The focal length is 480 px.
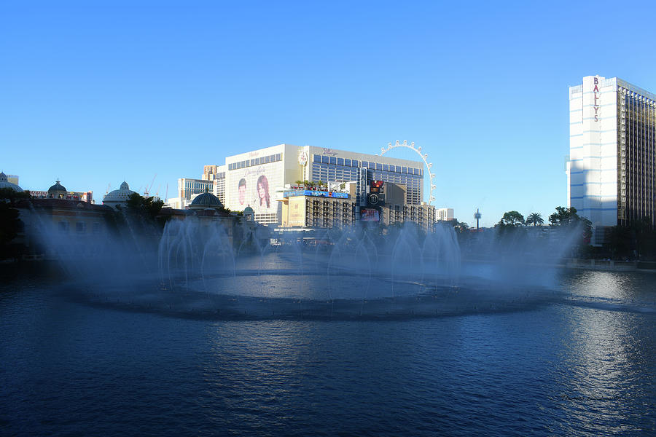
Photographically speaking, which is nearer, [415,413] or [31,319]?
[415,413]

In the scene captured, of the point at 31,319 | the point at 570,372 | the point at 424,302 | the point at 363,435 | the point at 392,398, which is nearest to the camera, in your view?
the point at 363,435

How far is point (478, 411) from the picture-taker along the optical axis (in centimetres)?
1752

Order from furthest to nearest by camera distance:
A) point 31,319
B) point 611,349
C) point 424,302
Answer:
point 424,302 > point 31,319 > point 611,349

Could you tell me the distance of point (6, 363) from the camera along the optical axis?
22141mm

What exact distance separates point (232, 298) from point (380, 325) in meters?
15.6

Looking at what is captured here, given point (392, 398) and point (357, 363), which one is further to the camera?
point (357, 363)

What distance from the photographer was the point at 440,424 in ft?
53.8

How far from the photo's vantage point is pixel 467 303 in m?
40.2

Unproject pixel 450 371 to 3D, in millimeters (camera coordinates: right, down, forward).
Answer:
(5522, 6907, 21922)

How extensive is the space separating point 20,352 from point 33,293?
22696mm

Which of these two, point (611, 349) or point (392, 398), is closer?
point (392, 398)

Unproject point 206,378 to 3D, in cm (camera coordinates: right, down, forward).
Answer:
(-513, 677, 2050)

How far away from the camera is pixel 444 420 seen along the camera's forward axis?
16750 mm

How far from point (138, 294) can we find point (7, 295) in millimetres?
11185

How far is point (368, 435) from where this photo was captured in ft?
50.7

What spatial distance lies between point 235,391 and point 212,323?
40.9 feet

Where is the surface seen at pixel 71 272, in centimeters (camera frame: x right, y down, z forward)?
(-3343, 709, 6325)

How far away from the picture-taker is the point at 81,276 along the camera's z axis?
58.2m

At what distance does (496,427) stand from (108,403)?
13.8 meters

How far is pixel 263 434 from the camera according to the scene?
51.0ft

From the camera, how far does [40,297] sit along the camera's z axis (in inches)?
1607

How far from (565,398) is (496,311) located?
1828cm
